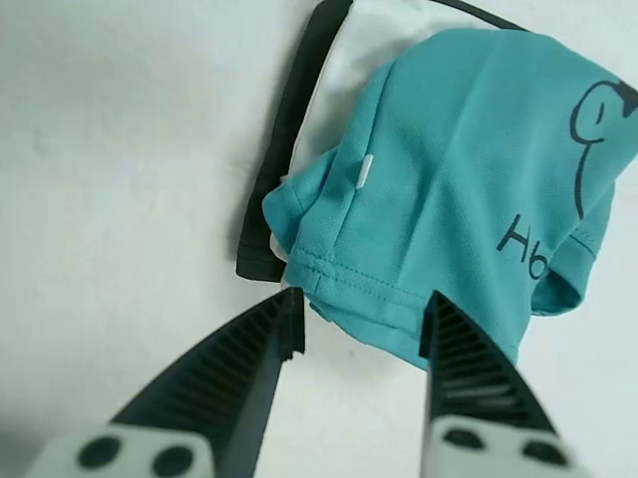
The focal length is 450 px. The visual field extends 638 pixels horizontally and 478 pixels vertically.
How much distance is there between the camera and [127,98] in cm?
23.6

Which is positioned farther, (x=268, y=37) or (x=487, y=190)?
(x=268, y=37)

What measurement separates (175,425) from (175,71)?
0.204m

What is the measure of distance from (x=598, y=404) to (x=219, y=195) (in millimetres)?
286

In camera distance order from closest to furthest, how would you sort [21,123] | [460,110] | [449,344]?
[449,344]
[460,110]
[21,123]

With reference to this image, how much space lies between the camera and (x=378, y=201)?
0.630ft

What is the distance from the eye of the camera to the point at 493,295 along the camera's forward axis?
19.8 centimetres

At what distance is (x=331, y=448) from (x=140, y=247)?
0.169m

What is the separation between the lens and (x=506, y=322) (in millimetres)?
205

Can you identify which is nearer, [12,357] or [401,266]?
[401,266]

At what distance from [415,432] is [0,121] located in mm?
296

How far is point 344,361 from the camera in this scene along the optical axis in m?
0.276

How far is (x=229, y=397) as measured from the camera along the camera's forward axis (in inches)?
3.56

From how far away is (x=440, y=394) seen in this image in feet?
0.295

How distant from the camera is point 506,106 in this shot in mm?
188

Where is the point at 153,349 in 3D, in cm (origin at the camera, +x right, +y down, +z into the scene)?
(-10.0, 6.3, 25.8)

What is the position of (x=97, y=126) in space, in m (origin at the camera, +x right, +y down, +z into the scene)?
(-0.121, -0.059, 0.236)
